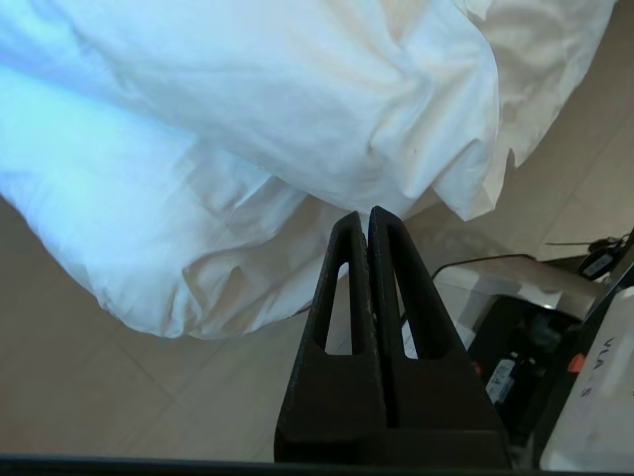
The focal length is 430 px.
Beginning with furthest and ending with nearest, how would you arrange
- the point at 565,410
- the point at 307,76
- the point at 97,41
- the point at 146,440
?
the point at 146,440 → the point at 565,410 → the point at 97,41 → the point at 307,76

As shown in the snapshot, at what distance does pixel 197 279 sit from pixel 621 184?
100.1cm

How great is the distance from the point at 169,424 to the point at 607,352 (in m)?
0.77

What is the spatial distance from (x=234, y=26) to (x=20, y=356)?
36.44 inches

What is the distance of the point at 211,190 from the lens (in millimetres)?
409

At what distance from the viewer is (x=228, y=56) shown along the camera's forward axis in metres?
0.28

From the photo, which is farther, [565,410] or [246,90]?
[565,410]

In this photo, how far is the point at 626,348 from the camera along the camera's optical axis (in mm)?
351

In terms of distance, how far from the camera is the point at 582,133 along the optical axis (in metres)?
1.00

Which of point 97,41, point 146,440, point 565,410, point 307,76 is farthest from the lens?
point 146,440

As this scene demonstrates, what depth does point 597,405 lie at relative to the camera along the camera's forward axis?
1.091 ft

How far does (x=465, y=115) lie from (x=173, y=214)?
0.26m

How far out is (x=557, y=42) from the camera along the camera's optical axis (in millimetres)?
613

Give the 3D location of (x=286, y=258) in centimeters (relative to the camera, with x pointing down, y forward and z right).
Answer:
(2.4, 51.3, -3.5)

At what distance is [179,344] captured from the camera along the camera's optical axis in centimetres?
90.1

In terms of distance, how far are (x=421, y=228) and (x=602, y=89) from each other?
1.974 ft

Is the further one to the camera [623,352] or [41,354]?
[41,354]

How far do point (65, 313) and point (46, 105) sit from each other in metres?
0.68

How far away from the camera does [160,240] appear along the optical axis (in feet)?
1.27

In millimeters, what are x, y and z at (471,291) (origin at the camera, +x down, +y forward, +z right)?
(85, 671, 246)

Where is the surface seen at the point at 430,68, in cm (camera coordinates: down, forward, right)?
(-10.7, 26.8, 7.2)

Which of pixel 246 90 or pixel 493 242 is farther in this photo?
pixel 493 242

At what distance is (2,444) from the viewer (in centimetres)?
85.6
